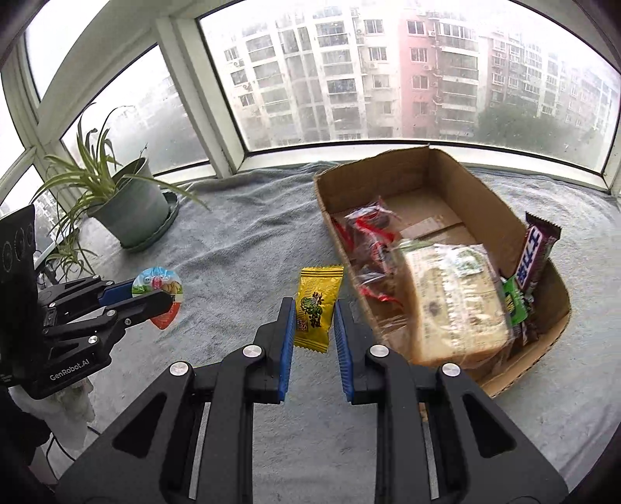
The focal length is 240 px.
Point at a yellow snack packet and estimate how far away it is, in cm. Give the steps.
Pixel: (316, 308)
Opposite edges: (307, 349), (323, 266)
Size in the image = √((323 − 307)² + (349 − 266)²) = 85 px
Physical size ≈ 4.5 cm
Depth = focal length × physical size / size in the image = 240 × 4.5 / 85 = 12.7 cm
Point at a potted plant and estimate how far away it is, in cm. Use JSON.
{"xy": [124, 206], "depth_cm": 28.6}
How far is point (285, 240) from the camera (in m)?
0.289
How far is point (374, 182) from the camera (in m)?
0.280
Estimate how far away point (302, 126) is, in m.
0.364
